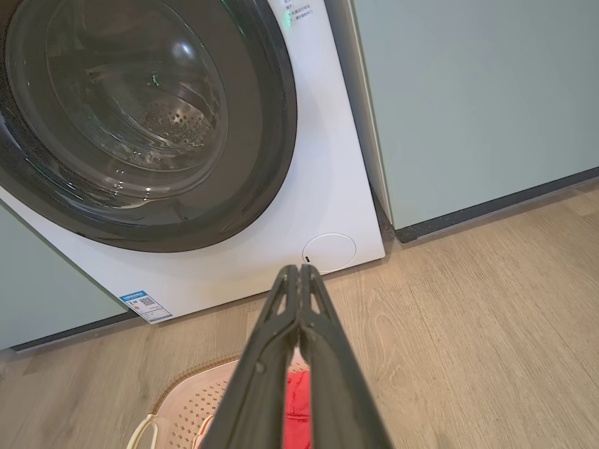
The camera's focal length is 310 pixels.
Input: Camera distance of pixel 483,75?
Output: 18.4 in
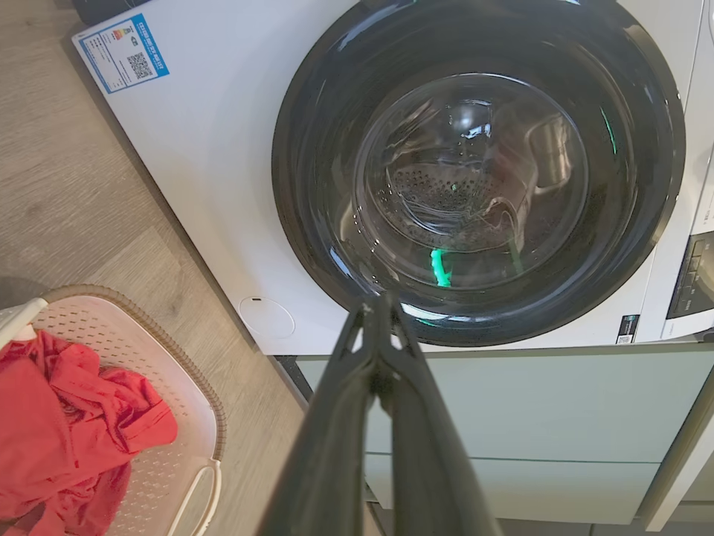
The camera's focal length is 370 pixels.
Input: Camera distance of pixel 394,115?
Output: 17.0 in
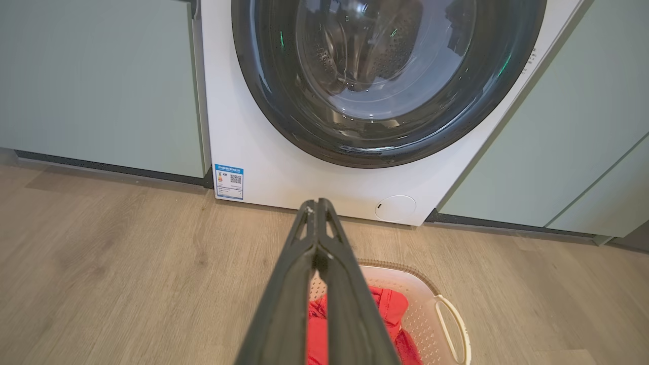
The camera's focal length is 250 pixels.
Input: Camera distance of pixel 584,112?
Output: 21.2 in
